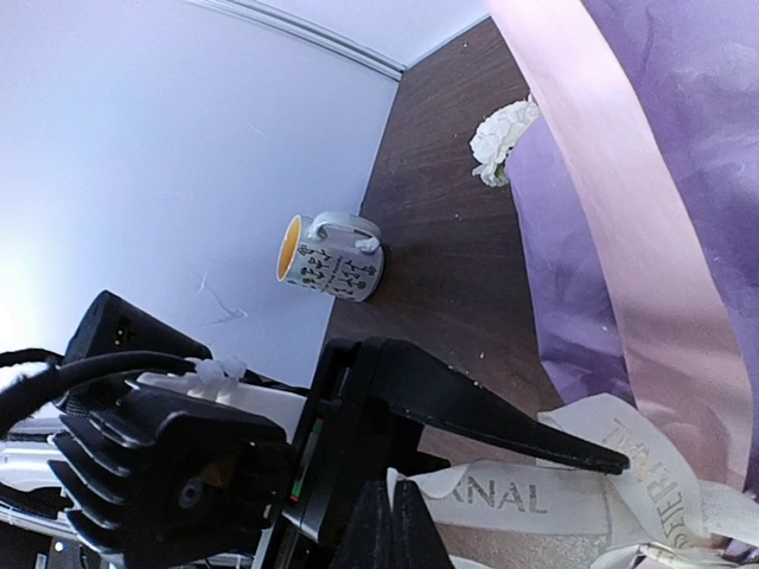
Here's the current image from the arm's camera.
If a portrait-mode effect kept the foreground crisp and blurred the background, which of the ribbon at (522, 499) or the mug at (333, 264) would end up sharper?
the ribbon
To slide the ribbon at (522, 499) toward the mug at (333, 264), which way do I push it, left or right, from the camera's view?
left
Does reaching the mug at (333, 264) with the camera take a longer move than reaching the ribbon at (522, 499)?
yes
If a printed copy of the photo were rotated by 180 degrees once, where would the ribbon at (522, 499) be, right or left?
left
